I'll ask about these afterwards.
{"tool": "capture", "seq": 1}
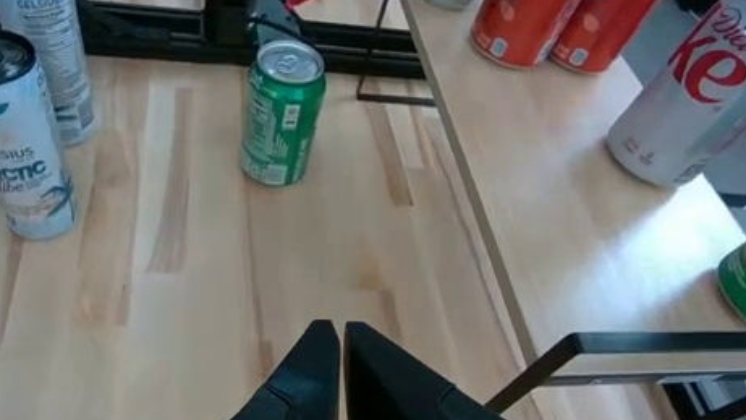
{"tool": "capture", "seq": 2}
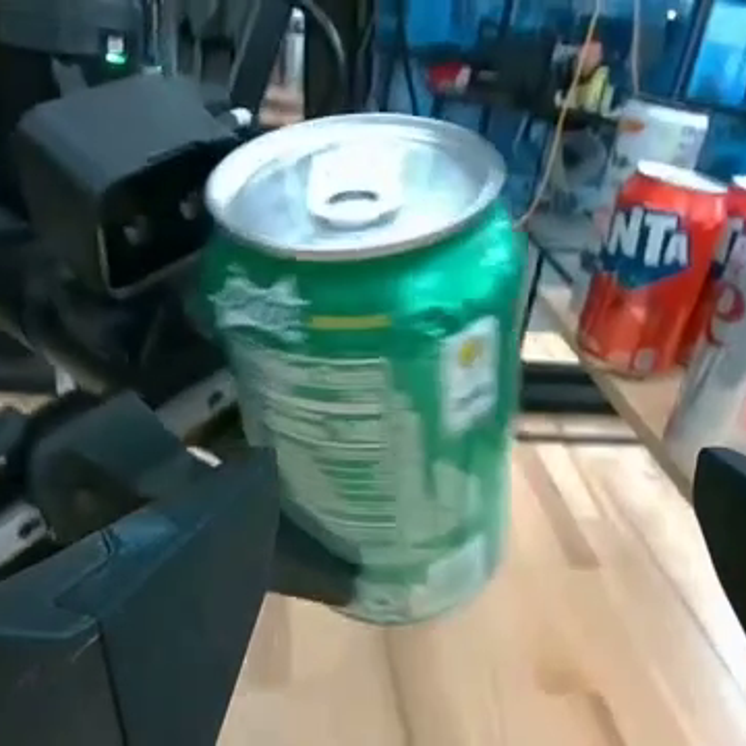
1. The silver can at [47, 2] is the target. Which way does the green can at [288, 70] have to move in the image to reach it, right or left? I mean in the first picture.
Left
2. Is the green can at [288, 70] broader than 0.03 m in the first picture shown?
Yes
